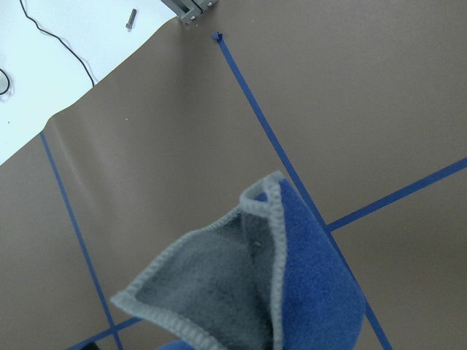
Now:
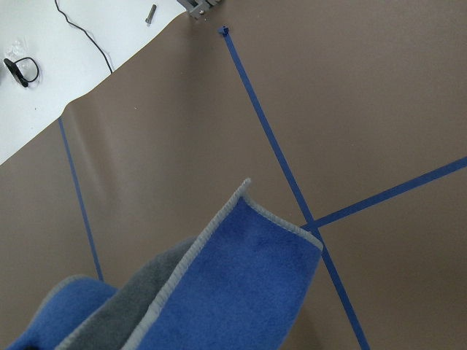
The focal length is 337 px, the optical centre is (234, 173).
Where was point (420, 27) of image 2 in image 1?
[419, 29]
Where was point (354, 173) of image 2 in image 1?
[363, 176]
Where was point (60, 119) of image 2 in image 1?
[42, 134]
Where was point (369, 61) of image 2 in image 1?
[371, 64]
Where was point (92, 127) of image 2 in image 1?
[79, 141]
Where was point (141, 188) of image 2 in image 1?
[139, 202]
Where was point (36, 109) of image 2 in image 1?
[9, 122]
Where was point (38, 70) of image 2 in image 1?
[8, 81]
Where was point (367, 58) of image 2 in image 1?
[368, 61]
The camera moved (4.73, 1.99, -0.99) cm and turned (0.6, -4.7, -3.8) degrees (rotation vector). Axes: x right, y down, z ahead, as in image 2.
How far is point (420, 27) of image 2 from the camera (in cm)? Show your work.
Same point in image 1: (419, 29)
Lens distortion: small
Without the rotation = (419, 29) rotated by (-0.6, 4.7, 3.8) degrees = (466, 40)
Shift in x = 466 - 420 = 46 px
Pixels from centre = 466 - 234 = 232 px
Depth = (focal length * move right - pixels from centre * move ahead) / shift = (337 * 4.73 - 232 * (-0.99)) / 46 = (1594.01 - (-229.68)) / 46 = 1823.69 / 46 = 39.6 cm
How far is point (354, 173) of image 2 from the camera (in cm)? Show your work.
Same point in image 1: (363, 176)
Lens distortion: small
Without the rotation = (363, 176) rotated by (-0.6, 4.7, 3.8) degrees = (395, 189)
Shift in x = 395 - 354 = 41 px
Pixels from centre = 395 - 234 = 161 px
Depth = (focal length * move right - pixels from centre * move ahead) / shift = (337 * 4.73 - 161 * (-0.99)) / 41 = (1594.01 - (-159.39)) / 41 = 1753.4 / 41 = 42.8 cm
